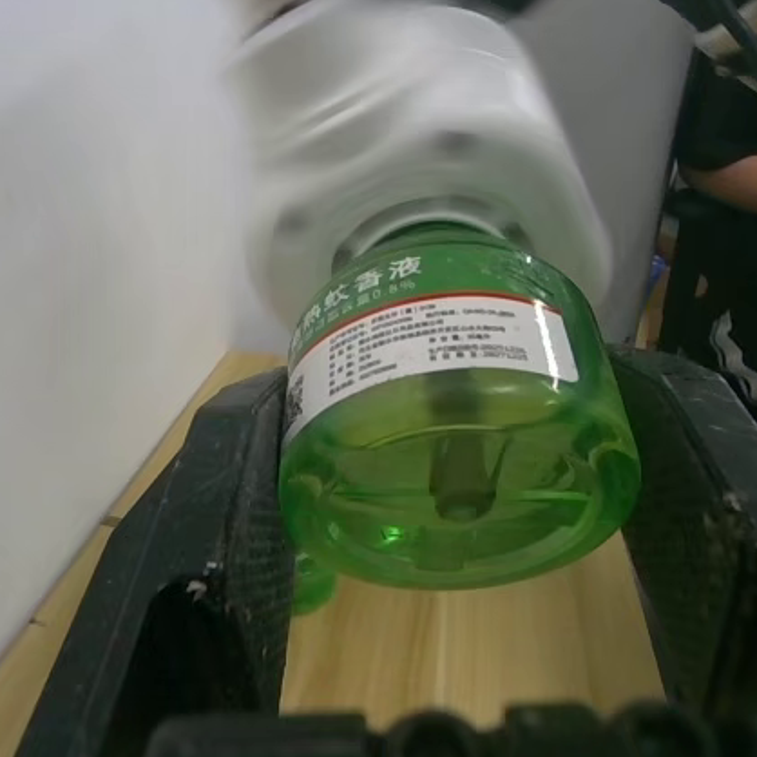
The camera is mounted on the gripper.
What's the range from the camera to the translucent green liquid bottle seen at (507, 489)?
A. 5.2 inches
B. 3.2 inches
B
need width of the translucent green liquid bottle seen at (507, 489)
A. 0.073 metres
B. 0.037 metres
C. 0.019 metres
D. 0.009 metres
B
